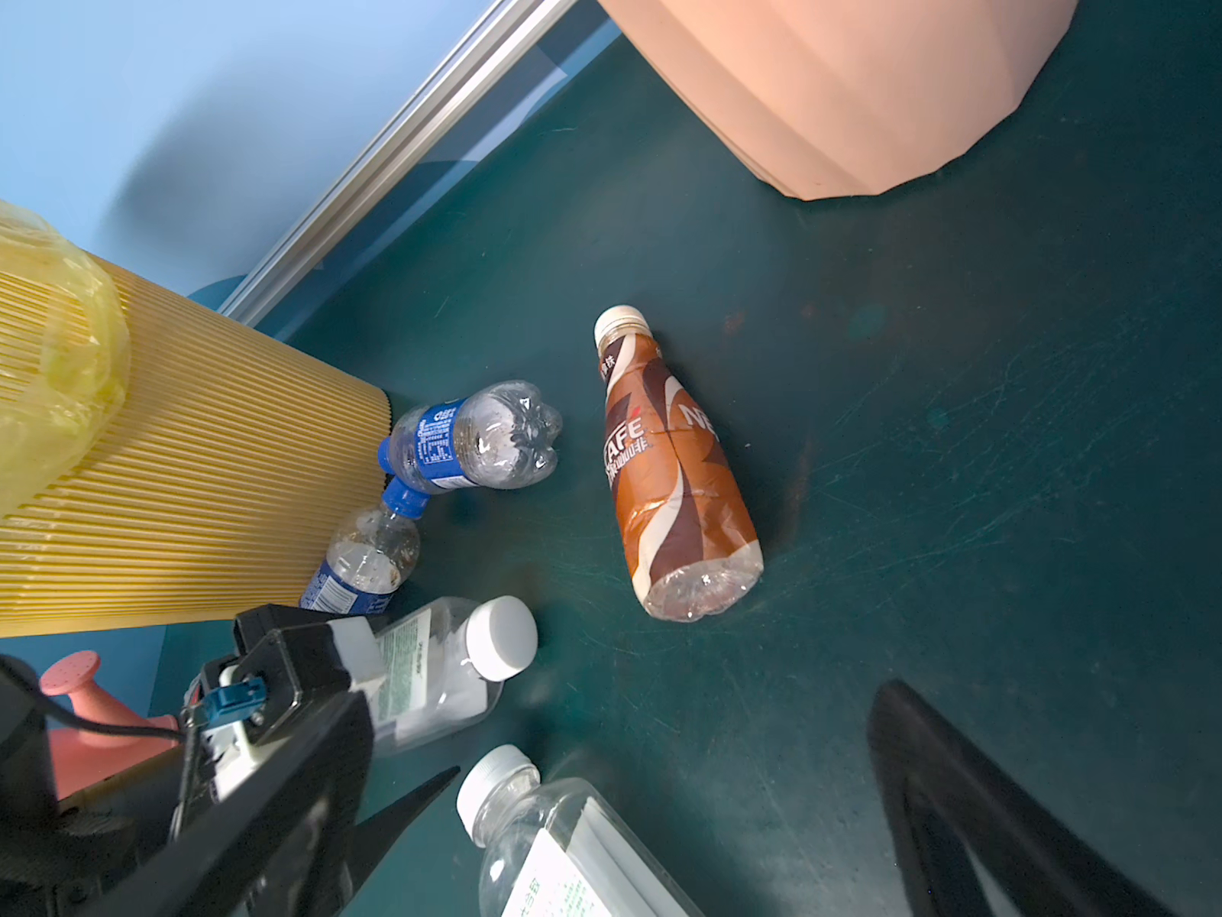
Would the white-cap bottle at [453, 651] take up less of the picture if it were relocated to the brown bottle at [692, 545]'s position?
no
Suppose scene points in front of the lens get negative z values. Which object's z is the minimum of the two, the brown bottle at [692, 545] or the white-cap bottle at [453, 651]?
the white-cap bottle
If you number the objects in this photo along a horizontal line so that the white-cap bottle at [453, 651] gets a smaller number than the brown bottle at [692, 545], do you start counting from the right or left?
left
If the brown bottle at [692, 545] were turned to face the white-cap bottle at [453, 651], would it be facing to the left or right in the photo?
left
